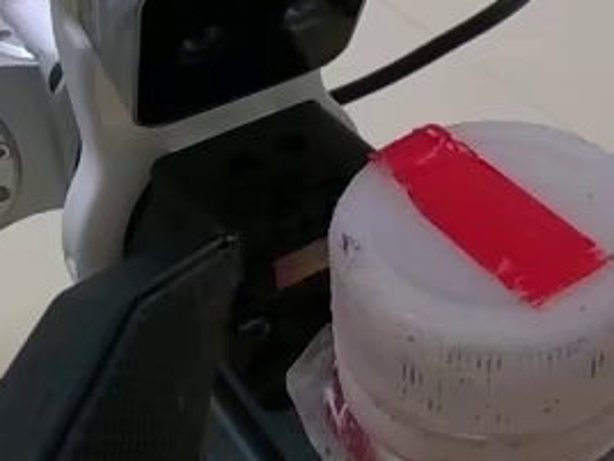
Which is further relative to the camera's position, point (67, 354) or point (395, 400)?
point (395, 400)

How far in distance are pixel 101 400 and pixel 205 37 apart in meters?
0.08

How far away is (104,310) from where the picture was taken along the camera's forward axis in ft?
0.27

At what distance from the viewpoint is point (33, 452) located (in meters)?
0.07

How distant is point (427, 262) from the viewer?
0.340ft

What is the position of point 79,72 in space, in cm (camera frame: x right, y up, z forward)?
(-3.9, 2.8, 16.3)

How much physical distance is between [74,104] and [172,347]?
0.330 feet

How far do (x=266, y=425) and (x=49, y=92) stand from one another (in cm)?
10.4

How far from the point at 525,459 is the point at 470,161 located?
39 mm

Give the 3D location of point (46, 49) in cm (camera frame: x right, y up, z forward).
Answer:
(-5.9, 4.2, 21.6)

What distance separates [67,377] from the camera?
0.238 ft

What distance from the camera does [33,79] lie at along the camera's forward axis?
0.720ft

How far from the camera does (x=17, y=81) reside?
219 millimetres

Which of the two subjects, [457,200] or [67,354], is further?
[457,200]

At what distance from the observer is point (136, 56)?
0.449 ft

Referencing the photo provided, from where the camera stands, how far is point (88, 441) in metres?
0.07

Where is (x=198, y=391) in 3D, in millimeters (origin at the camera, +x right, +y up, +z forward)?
(-10, -16, 93)

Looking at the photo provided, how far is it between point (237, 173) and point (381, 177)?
58 mm

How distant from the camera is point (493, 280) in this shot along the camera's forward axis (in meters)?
0.10

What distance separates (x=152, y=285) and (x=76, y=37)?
8.2 centimetres
